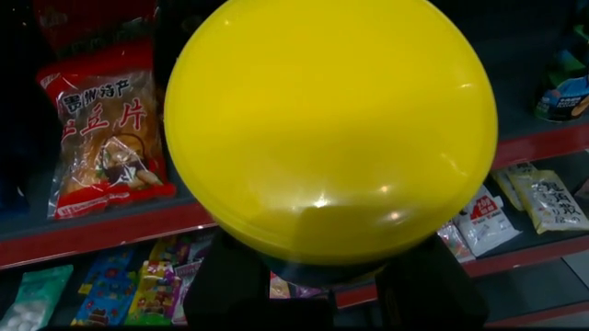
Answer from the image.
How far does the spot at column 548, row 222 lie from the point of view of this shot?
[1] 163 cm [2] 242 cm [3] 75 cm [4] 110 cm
3
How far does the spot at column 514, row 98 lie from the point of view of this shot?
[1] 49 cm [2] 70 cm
1
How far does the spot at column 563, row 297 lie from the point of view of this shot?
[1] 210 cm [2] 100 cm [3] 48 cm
2
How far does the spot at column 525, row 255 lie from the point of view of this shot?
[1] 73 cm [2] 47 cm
1
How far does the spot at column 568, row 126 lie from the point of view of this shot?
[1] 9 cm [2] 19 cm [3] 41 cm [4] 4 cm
3
